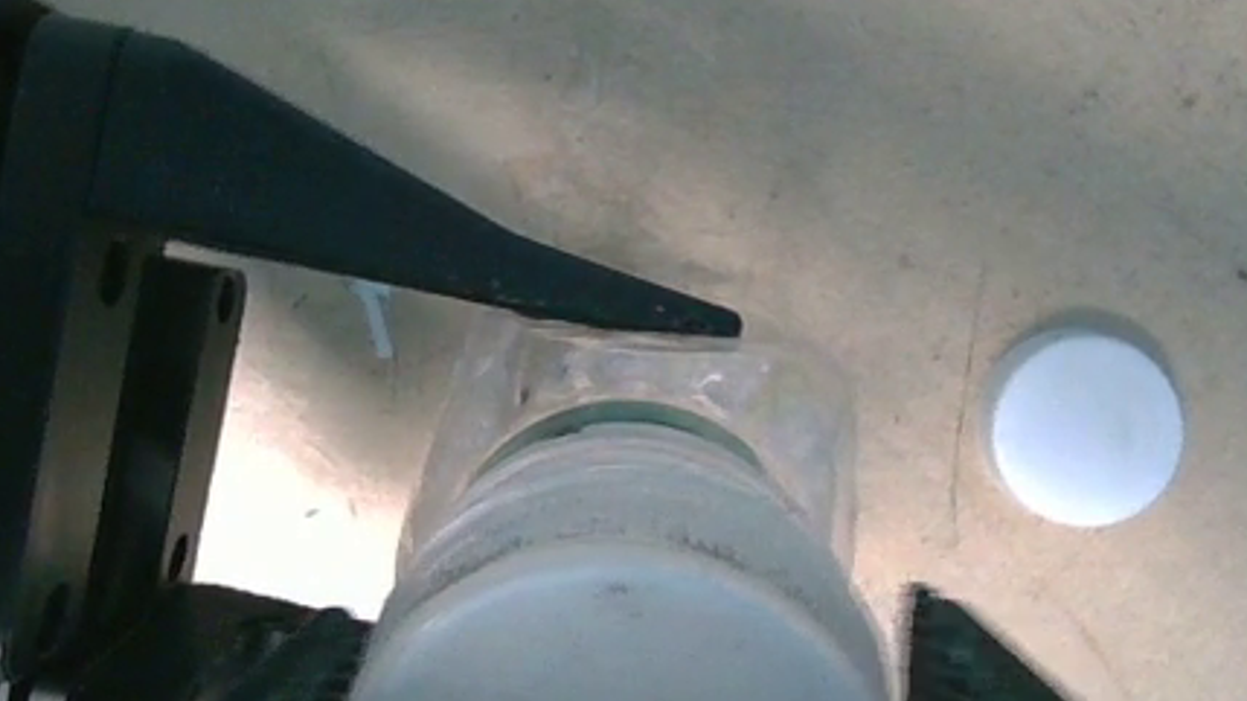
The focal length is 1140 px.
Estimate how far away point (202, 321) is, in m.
0.17
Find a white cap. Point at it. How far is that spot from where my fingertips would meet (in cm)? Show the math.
Where the fingertips would meet: pixel (640, 664), depth ~ 9.6 cm
White cap: pixel (1082, 414), depth ~ 23.0 cm
Forward = object depth - fingertip depth = 23.0 - 9.6 = 13.4 cm
Right of the fingertips ~ 9.2 cm
Down from the fingertips ~ -0.4 cm
Straight-line distance = sqrt(forward**2 + right**2 + down**2) = sqrt(13.4**2 + 9.2**2 + (-0.4)**2) = 16.3 cm
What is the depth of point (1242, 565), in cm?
23.9
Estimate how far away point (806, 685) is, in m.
0.07
